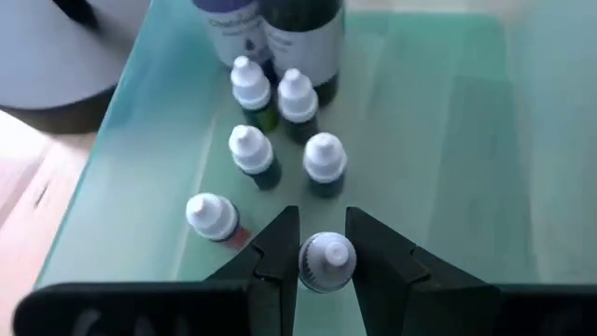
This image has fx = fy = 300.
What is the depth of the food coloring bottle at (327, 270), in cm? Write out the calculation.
True span ≈ 1.6 cm
Edges: (327, 231), (327, 292)
Span in the image = 292 − 231 = 61 px
Distance from the camera = focal length × true span ÷ span in the image = 300 × 1.6 ÷ 61 = 7.9 cm
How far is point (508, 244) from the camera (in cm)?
13.9
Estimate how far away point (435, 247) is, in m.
0.142
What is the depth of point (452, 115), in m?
0.166
